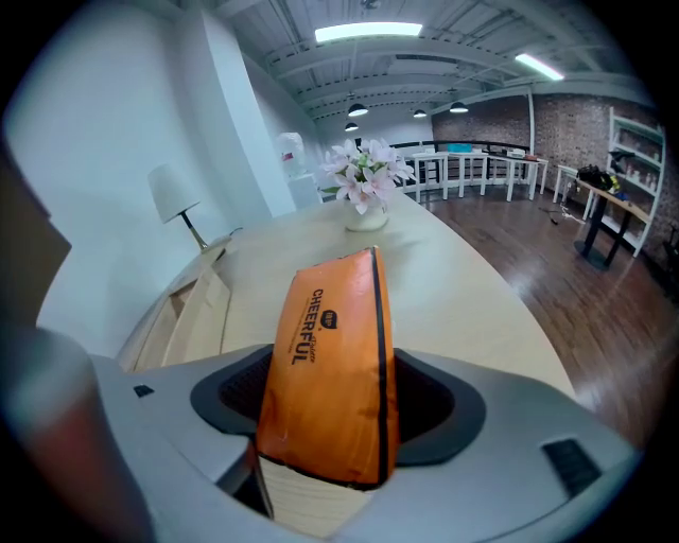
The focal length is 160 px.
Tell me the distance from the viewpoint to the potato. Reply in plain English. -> I don't see the potato anywhere in the frame.
Where in the image can you see the tissue pack? -> <331, 361>
